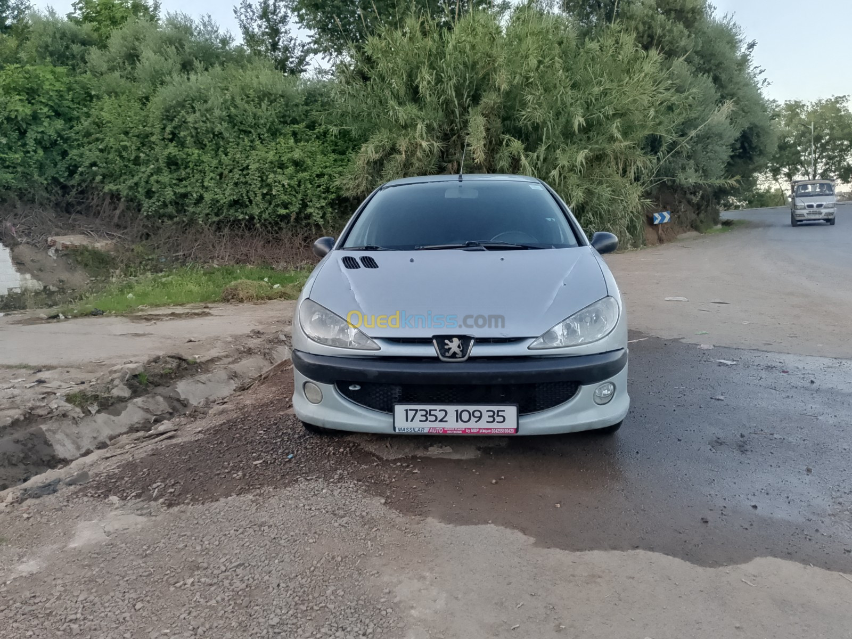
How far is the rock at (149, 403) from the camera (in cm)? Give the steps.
Edge pixels: (132, 400), (171, 410)
Real size ≈ 29.1 cm
Size in the image = √((171 - 132)² + (410 - 400)²) = 40 px
Focal length ≈ 640 px
Depth = focal length × real size / size in the image = 640 × 29.1 / 40 = 465.6 cm
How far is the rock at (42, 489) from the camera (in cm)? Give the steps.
Edge pixels: (23, 496), (60, 483)
Real size ≈ 20.2 cm
Size in the image = √((60 - 23)² + (496 - 483)²) = 39 px
Depth = focal length × real size / size in the image = 640 × 20.2 / 39 = 331.5 cm
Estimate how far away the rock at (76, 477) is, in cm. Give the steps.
Edge pixels: (62, 483), (89, 475)
Real size ≈ 15.2 cm
Size in the image = √((89 - 62)² + (483 - 475)²) = 28 px
Depth = focal length × real size / size in the image = 640 × 15.2 / 28 = 347.4 cm
